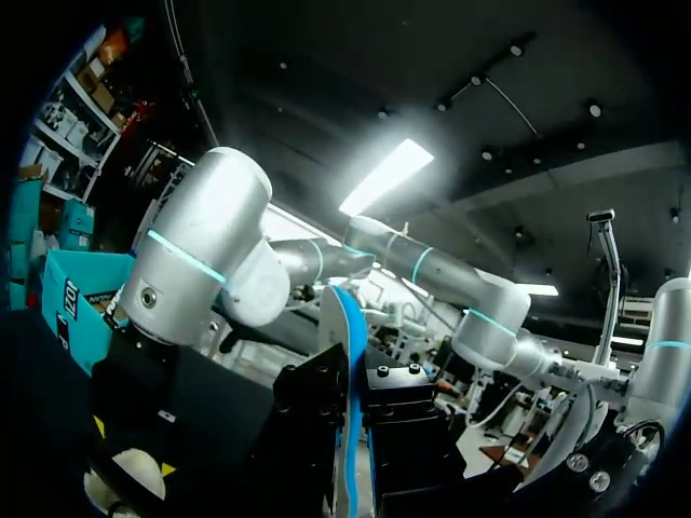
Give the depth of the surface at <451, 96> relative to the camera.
1.41 meters
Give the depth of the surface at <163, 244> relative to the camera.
0.14 meters
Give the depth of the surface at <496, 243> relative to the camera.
2.96 meters
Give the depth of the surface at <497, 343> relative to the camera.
0.36 meters
